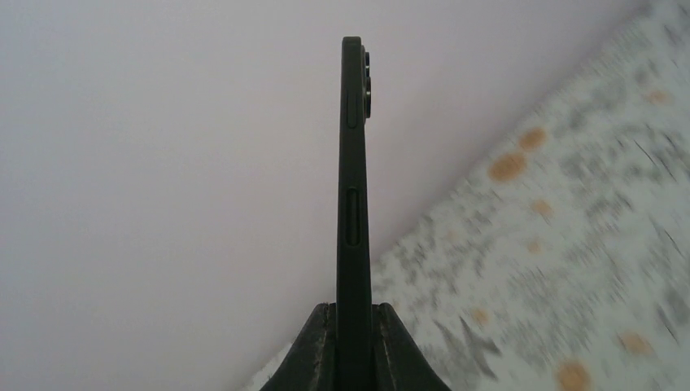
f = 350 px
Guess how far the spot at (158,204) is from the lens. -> 12.9 in
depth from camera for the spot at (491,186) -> 15.0 in
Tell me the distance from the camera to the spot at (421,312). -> 13.8 in
